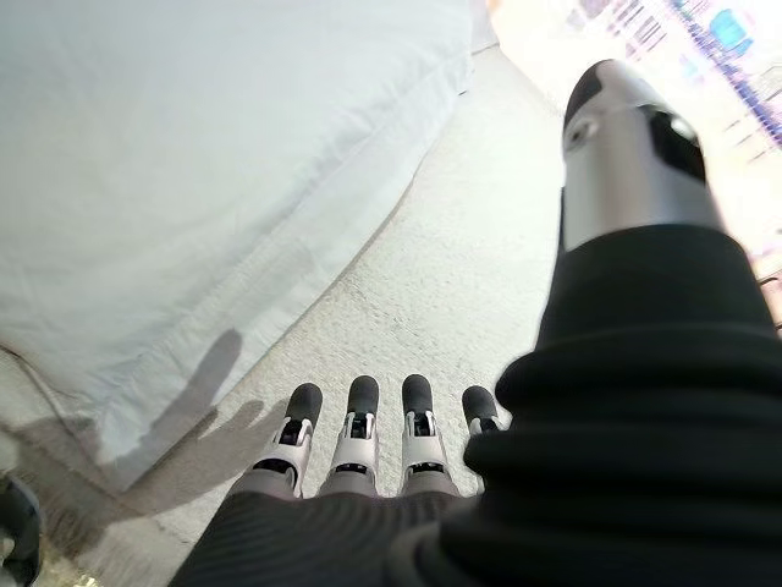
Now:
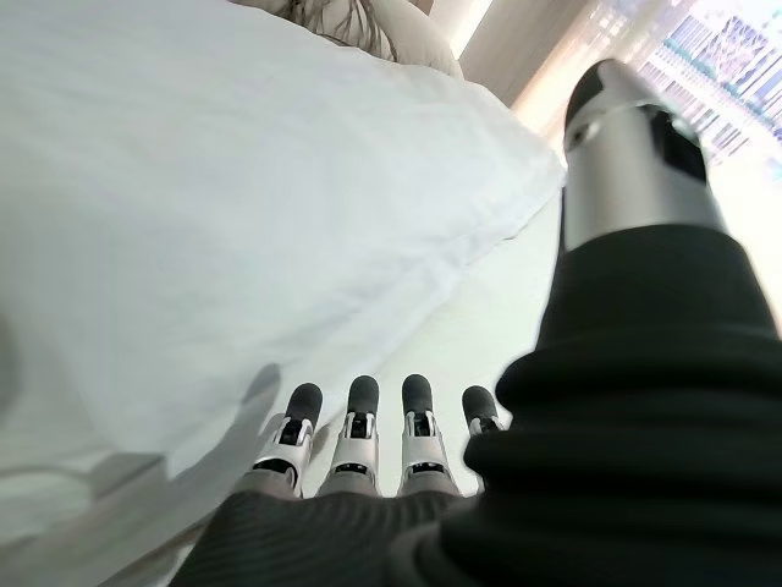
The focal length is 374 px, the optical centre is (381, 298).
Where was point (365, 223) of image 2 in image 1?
out of view
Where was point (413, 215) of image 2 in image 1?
out of view
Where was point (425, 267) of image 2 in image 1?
out of view
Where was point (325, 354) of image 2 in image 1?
[235, 0]
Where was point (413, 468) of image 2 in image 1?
on the gripper
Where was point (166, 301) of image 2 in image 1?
out of view
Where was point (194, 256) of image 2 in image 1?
out of view
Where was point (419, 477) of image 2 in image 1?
on the gripper
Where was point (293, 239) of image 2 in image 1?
out of view
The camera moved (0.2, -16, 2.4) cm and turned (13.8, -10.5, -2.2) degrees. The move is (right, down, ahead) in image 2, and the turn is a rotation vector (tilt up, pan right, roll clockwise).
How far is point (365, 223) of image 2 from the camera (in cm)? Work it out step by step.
Match in image 1: out of view, so can't triangulate
Depth ≈ 35.0 cm
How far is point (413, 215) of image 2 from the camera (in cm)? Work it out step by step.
Match in image 1: out of view, so can't triangulate
Depth ≈ 39.2 cm
